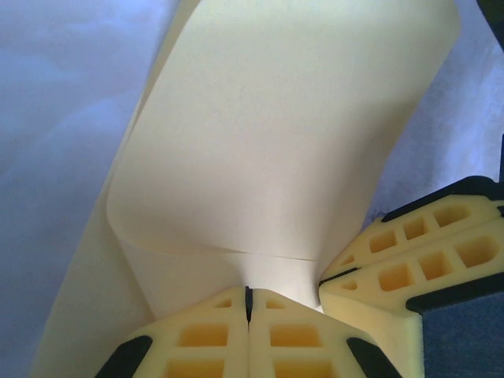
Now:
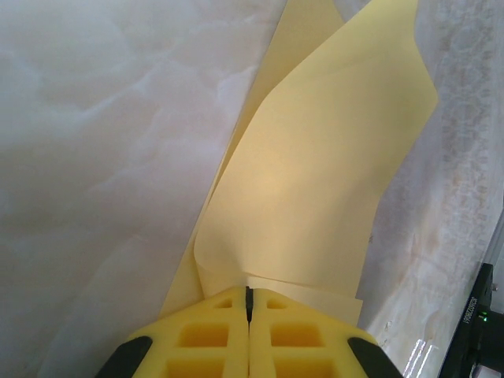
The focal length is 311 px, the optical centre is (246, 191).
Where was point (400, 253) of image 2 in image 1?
hidden
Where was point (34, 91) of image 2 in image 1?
out of view
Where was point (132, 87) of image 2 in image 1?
out of view
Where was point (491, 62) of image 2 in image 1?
out of view
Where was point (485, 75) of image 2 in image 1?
out of view
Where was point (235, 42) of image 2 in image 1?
out of view
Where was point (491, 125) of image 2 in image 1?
out of view
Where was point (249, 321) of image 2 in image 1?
on the gripper
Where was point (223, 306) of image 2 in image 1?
on the gripper
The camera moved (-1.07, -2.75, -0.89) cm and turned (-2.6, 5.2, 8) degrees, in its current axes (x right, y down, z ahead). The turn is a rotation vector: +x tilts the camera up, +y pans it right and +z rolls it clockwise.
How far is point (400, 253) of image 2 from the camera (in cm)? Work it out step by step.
Match in image 1: hidden, so can't triangulate
Depth ≈ 18.9 cm
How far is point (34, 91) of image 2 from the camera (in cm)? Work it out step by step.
Match in image 1: out of view, so can't triangulate
Depth ≈ 5.5 cm
